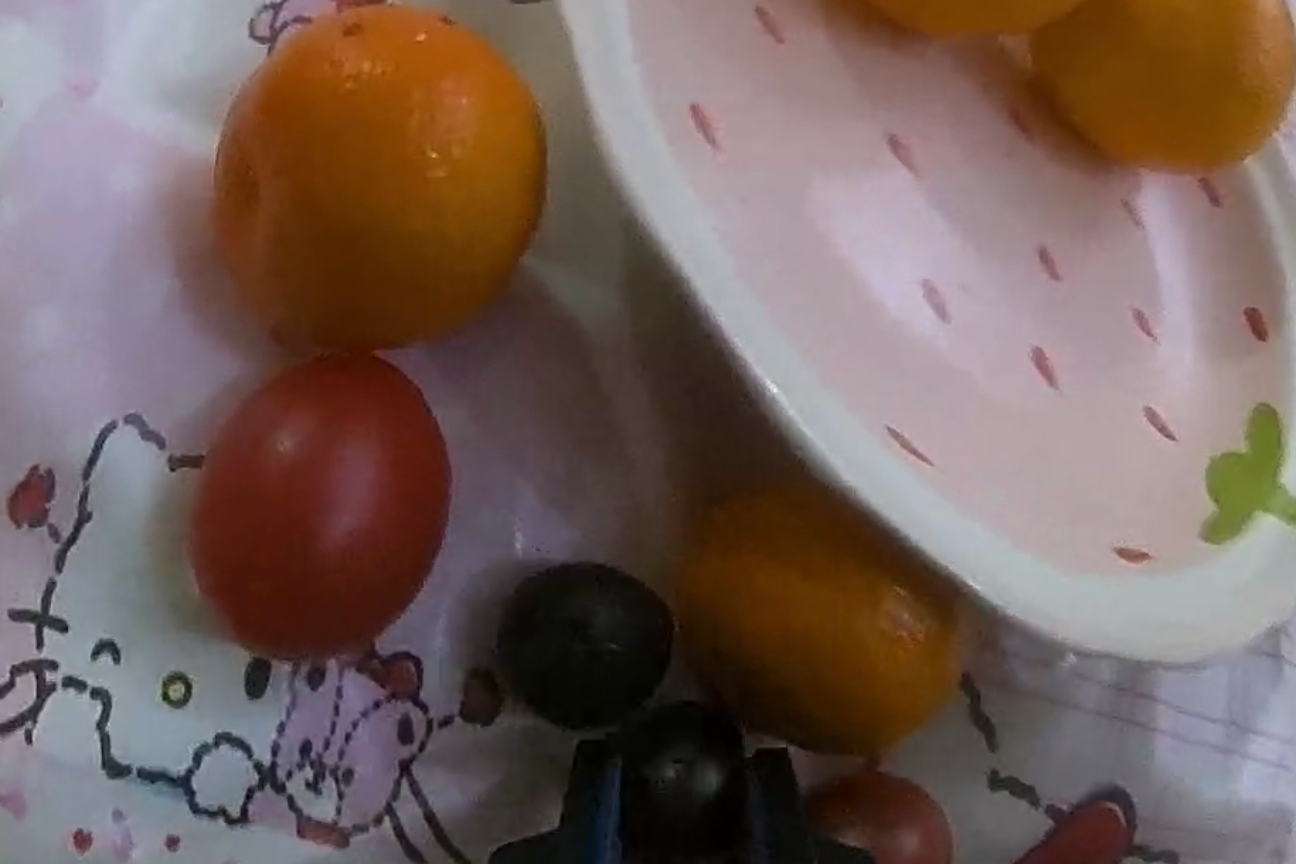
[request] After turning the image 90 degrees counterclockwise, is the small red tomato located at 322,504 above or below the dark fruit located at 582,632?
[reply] below
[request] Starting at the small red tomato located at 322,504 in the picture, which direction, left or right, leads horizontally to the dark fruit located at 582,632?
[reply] right
